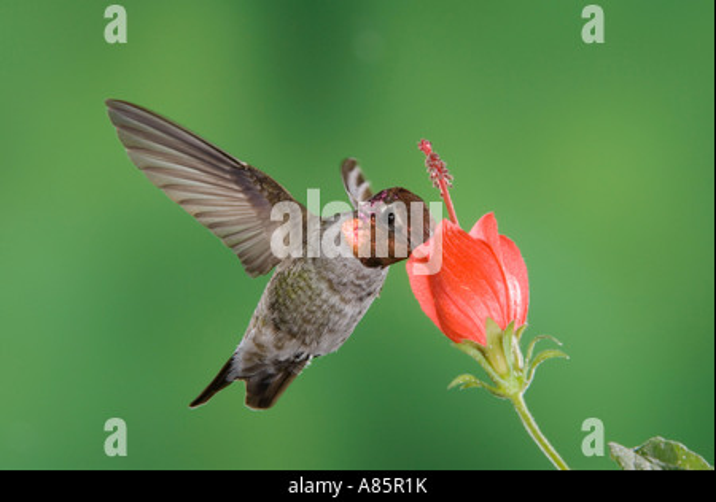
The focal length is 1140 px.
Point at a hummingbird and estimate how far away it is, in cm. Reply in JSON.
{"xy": [252, 227], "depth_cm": 33.7}
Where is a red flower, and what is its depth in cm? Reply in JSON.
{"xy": [470, 277], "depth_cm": 27.2}
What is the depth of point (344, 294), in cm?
30.8
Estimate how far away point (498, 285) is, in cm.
27.3
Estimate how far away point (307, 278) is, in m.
0.317
